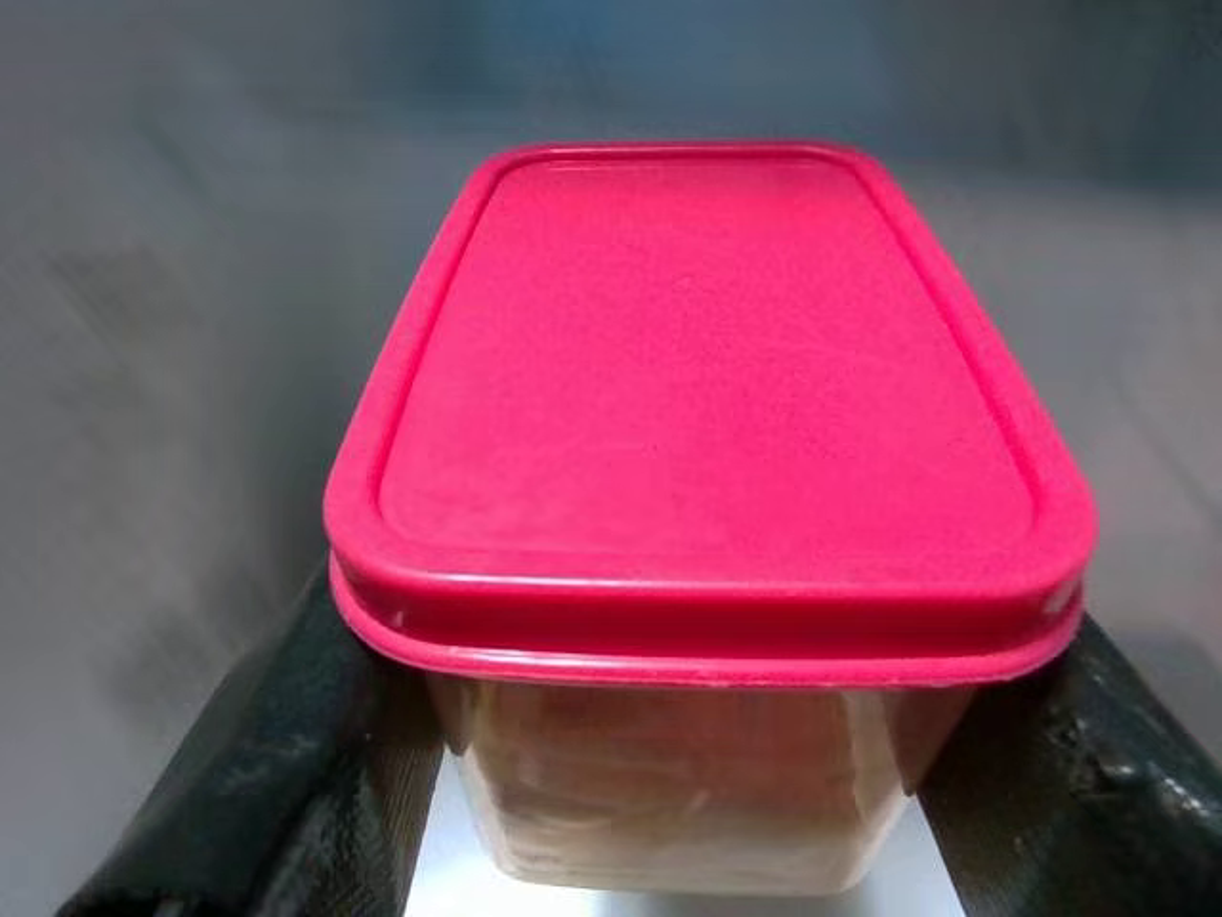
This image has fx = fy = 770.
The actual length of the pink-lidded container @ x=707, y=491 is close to 9 cm.
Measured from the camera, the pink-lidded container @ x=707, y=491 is 6 cm away.
